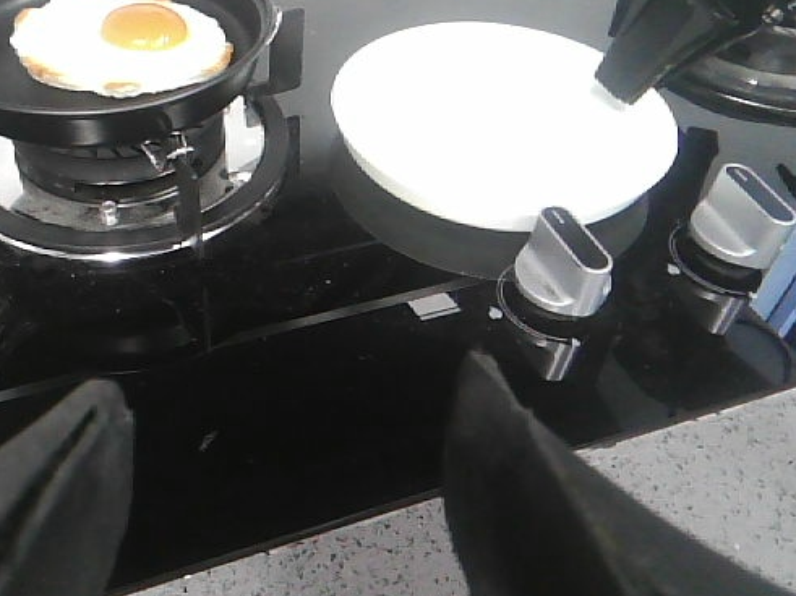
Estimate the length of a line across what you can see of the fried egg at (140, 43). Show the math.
True size ≈ 10.3 cm
Edge pixels: (12, 43), (231, 43)
Apparent size = 231 - 12 = 219 px
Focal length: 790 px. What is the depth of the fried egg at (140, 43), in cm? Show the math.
Depth = focal length · true size / apparent size = 790 · 10.3 / 219 = 37.2 cm
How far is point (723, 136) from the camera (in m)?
0.455
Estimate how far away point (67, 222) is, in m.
0.380
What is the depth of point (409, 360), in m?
0.334
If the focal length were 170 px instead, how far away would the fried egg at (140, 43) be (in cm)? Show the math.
Depth = focal length · true size / apparent size = 170 · 10.3 / 219 = 8.0 cm
